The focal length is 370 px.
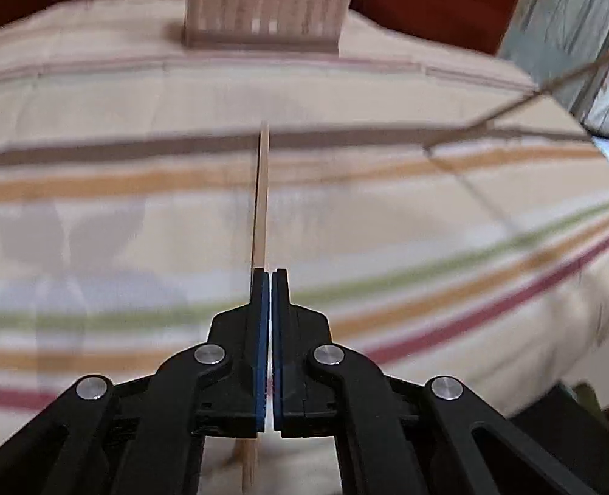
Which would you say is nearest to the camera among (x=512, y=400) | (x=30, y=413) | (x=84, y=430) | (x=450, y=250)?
(x=84, y=430)

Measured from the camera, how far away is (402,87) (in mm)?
385

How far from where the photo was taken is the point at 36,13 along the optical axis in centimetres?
59.2

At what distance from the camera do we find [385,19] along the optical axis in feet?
2.300

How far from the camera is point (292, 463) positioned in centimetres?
15.7

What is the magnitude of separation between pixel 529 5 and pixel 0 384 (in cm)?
186.5

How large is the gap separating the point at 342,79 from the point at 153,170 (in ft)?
0.759

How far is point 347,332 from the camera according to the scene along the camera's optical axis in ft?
0.644

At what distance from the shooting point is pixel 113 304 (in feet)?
0.566

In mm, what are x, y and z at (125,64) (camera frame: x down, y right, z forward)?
(-176, -176, 306)

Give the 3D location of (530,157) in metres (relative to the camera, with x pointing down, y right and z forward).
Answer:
(-0.090, 0.260, 0.361)

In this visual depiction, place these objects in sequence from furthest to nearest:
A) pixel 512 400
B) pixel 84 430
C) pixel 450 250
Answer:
1. pixel 450 250
2. pixel 512 400
3. pixel 84 430

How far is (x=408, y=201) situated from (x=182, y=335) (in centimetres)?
18.3

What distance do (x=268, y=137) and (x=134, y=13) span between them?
1.128 ft

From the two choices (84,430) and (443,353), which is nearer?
(84,430)

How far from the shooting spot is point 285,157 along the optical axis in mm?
268

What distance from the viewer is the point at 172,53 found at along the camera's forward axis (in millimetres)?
333

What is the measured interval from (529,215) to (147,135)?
33.1 centimetres

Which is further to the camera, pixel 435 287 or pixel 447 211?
pixel 447 211

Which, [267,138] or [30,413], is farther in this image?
[267,138]

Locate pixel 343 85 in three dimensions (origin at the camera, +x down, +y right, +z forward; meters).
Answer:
(-0.164, 0.042, 0.357)

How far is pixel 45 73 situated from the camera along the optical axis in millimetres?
272

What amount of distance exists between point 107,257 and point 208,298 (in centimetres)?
6.1
